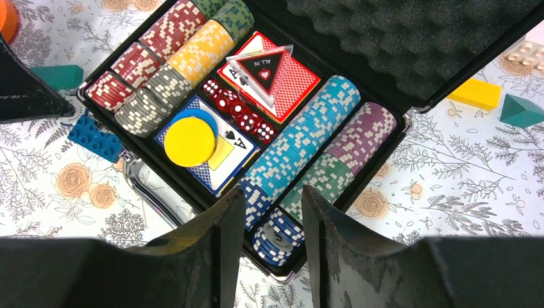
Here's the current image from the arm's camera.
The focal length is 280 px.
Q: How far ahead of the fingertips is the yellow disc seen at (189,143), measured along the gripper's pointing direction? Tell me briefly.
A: About 103mm along the axis.
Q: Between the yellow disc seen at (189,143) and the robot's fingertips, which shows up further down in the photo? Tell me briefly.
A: In the photo, the robot's fingertips appear further down.
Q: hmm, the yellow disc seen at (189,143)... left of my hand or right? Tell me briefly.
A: Going by the photo, left.
